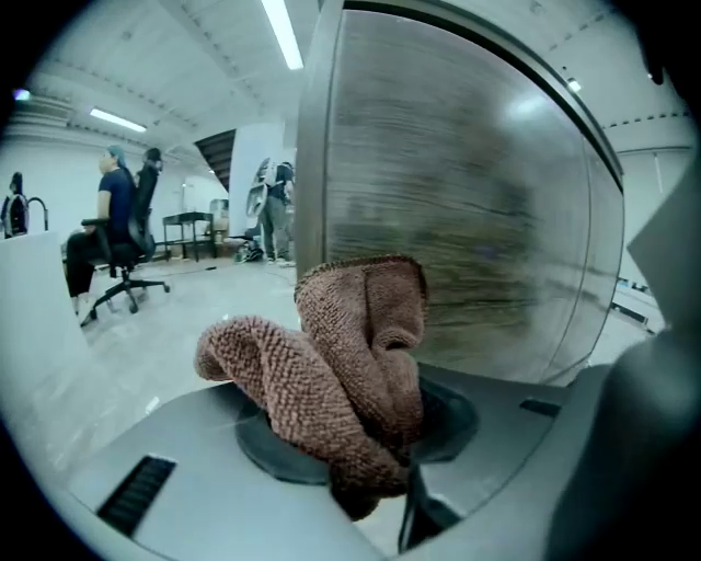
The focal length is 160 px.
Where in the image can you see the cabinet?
(471, 208)

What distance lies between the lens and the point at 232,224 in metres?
2.855

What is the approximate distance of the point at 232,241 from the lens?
3052 millimetres

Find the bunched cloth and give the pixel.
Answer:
(352,361)

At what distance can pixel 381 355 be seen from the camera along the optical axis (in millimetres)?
97

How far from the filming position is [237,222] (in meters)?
2.842

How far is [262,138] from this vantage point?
2.167 meters
